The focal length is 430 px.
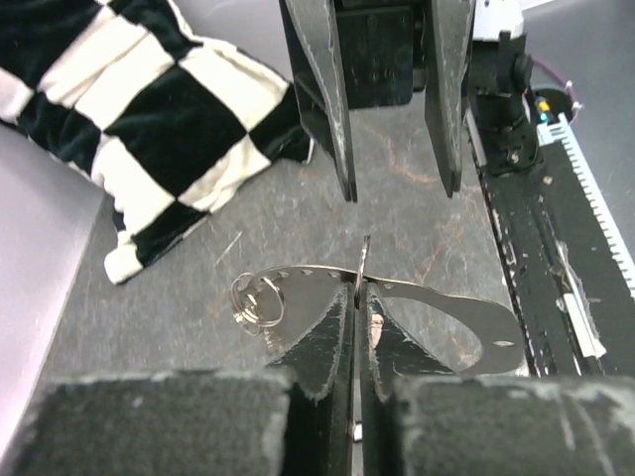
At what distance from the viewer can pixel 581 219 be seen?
1.550 ft

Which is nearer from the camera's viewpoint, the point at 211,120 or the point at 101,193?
the point at 211,120

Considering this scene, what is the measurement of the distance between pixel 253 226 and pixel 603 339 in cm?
49.7

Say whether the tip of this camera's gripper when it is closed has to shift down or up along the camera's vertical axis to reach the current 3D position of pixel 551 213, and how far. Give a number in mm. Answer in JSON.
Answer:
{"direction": "up", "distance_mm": 49}

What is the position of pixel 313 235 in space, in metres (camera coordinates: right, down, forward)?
(-0.005, -0.004, 0.630)

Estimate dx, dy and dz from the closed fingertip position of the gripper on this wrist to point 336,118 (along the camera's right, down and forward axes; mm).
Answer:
(-6, -67, 24)

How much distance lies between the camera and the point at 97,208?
2.937ft

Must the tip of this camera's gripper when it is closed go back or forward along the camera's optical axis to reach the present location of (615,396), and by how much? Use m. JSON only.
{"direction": "back", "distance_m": 0.118}

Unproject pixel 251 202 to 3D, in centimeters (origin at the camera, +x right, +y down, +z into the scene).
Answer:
(-10.6, -5.8, 72.0)

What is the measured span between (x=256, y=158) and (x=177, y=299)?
259 millimetres

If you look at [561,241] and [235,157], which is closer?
[561,241]

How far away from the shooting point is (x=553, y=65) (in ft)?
2.03

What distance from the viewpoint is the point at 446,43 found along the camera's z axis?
0.543 feet

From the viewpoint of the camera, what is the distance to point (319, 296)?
0.565 feet

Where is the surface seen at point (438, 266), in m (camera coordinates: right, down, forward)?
(0.151, 0.035, 0.522)

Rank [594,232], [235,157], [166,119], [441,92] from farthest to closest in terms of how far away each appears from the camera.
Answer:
1. [235,157]
2. [166,119]
3. [594,232]
4. [441,92]

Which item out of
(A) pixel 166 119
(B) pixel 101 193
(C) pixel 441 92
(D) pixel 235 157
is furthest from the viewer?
(B) pixel 101 193

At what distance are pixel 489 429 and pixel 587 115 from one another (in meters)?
0.65

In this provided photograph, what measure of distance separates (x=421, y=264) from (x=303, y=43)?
15.65 inches

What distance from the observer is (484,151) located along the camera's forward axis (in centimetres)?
57.7

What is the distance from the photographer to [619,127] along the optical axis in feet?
1.70

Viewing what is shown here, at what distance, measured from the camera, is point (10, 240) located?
2.441 ft

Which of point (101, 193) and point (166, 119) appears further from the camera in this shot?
point (101, 193)

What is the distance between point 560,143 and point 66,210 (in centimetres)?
85.1

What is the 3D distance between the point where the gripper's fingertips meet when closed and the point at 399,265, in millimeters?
408

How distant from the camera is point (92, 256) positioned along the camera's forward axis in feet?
2.66

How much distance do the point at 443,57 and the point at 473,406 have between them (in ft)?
0.54
